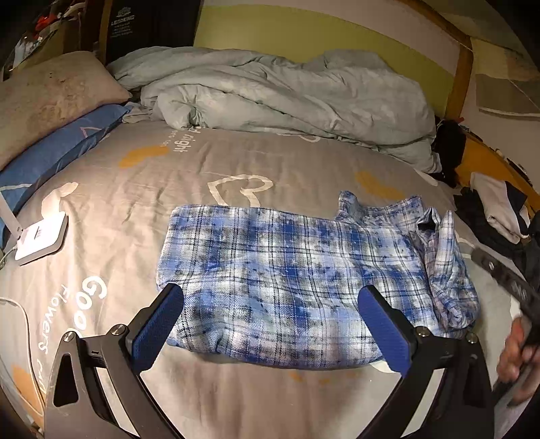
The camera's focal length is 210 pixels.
depth check: the blue plaid shirt located at [297, 280] vs pixel [354, 61], which is farther
Return JSON.
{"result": "pixel [354, 61]"}
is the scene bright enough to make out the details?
Yes, it's well lit and the details are easy to make out.
Checking: how far is the crumpled pale duvet located at [277, 91] from my camera right now (m)? Return JSON.
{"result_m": 0.521}
what is distance of the grey bedsheet located at [141, 188] to the camera
Give it in m. Return JSON.
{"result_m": 0.325}
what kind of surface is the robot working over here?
It's working over a bed covered with a printed greyish-beige sheet.
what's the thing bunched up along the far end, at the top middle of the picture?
It's a crumpled pale grey duvet.
How far away from the viewer does pixel [298, 259] sit (m)? Return JSON.
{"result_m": 0.228}
